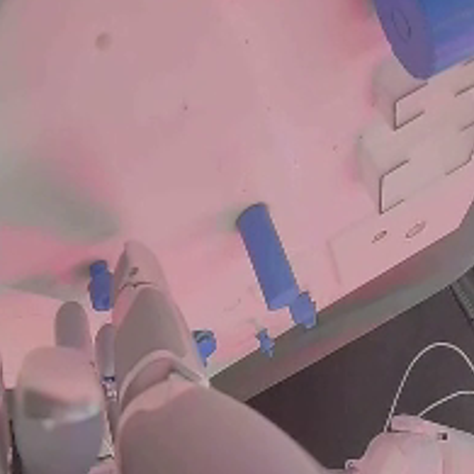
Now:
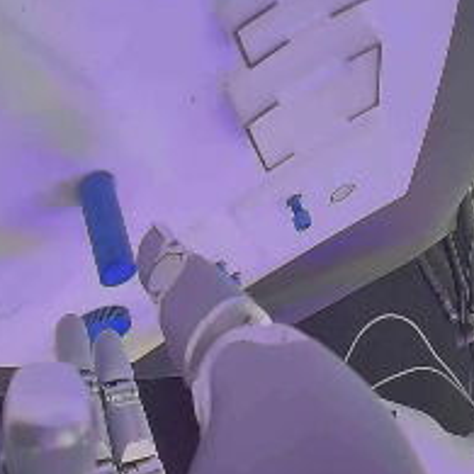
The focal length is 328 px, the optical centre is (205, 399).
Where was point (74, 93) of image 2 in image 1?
[256, 127]
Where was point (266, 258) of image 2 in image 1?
[339, 286]
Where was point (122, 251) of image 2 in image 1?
[285, 278]
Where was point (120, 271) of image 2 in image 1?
[283, 297]
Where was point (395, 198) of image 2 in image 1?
[448, 231]
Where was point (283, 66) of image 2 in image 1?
[416, 132]
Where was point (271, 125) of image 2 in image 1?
[396, 177]
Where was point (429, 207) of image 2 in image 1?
[473, 238]
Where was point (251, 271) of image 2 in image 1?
[325, 297]
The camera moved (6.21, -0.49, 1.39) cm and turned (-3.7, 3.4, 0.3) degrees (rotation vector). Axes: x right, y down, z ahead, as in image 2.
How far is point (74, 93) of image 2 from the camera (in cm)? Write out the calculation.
Match in image 1: (256, 127)
Lens distortion: too large to triangulate
Estimated depth ≈ 9.6 cm
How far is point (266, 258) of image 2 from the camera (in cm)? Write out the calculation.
Match in image 1: (339, 286)
Lens distortion: too large to triangulate
Estimated depth ≈ 30.9 cm
